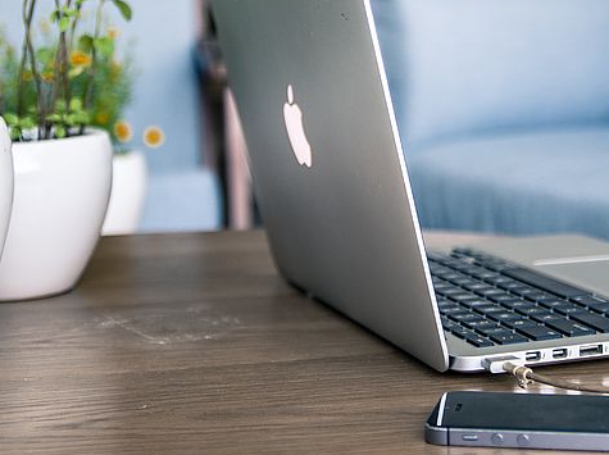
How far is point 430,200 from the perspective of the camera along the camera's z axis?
2091 mm

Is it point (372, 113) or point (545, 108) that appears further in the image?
point (545, 108)

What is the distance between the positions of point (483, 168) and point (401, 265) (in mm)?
1267

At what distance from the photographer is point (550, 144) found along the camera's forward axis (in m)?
2.07

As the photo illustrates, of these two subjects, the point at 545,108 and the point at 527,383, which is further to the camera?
the point at 545,108

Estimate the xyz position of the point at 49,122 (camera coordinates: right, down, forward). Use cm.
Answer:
(-21, -9, 103)

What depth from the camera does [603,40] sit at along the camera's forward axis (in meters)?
2.31

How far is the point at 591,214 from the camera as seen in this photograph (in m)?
1.63

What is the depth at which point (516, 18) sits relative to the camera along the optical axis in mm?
2264

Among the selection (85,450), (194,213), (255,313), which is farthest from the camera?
(194,213)

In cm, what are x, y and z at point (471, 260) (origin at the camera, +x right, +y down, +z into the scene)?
(13, 3, 101)

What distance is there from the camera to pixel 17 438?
0.65m

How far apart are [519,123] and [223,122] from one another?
0.71m

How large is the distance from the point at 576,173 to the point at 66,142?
0.99 m

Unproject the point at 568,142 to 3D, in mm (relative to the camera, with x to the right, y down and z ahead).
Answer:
(438, -140, 2064)

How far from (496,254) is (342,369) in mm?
316

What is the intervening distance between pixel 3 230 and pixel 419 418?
0.91 ft

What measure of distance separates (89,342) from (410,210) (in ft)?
0.93

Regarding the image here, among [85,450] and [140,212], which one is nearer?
[85,450]

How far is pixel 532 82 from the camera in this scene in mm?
2288

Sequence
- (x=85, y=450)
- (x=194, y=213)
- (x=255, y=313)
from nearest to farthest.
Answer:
(x=85, y=450) → (x=255, y=313) → (x=194, y=213)

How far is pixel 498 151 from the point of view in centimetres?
206

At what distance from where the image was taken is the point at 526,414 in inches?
24.0
